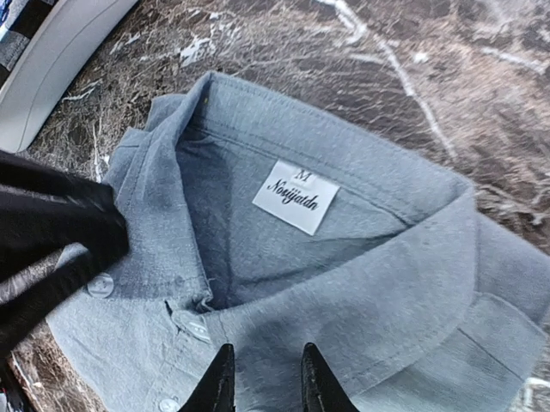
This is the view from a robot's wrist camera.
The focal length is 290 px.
Input: how should the end effector move to reach the grey cloth seen at (421, 299), relative to itself
No need to be exact. Reply in plain English.
Output: 5 cm right, 2 cm up and 1 cm forward from the fingertips.
